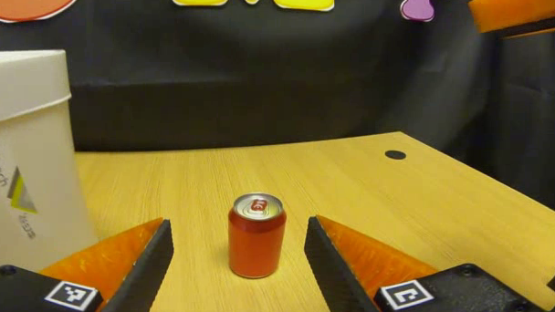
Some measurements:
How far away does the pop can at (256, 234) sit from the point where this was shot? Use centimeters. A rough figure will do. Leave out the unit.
29

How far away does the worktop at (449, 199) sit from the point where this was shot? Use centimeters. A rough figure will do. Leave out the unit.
53

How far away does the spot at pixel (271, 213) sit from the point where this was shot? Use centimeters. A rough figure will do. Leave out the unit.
29

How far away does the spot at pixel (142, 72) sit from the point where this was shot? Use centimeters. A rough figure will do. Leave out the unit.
49

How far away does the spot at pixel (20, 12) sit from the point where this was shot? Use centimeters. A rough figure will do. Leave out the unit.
34

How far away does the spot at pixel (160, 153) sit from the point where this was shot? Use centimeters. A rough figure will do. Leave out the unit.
61

